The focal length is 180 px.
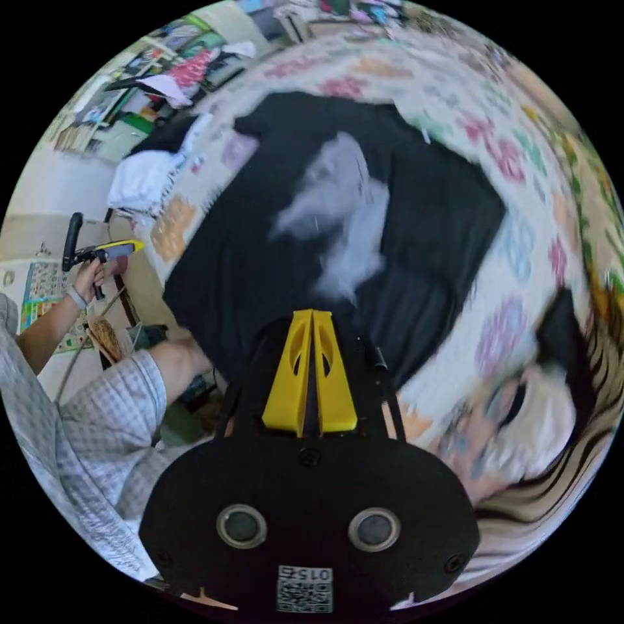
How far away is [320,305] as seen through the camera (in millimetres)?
238

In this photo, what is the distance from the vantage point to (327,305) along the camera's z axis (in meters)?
0.24
